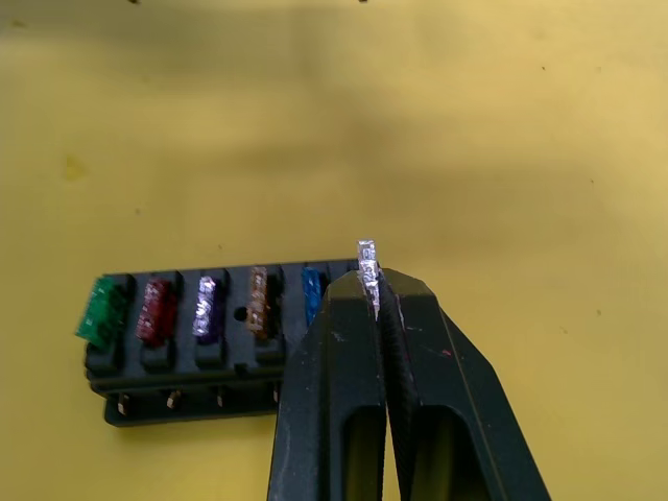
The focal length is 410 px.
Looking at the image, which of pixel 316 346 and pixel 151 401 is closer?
pixel 316 346

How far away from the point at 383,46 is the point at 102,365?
0.216 m

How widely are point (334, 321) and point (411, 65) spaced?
20.3 centimetres

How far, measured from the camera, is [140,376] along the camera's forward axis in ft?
0.370

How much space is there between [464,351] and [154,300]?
0.088m

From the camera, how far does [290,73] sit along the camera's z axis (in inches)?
8.66

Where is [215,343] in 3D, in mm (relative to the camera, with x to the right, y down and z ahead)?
(-33, 27, 115)

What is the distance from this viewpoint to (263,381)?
0.387 ft

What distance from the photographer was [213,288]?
0.121 meters

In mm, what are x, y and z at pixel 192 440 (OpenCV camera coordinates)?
(-46, 64, 134)

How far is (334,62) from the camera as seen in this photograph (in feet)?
0.745

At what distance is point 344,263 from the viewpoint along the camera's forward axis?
135 millimetres

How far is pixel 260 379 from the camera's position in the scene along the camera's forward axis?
0.117m

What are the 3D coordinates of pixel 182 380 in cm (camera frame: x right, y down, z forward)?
(-4.2, 3.8, 11.5)

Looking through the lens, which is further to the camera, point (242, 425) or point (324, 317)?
point (242, 425)

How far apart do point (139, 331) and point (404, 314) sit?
0.254 feet

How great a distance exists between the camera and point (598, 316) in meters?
0.162

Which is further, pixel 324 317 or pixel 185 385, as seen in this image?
pixel 185 385

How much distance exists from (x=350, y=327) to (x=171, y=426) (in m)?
0.098

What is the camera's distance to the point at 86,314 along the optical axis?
11.2 centimetres

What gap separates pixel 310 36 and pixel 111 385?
0.208 metres
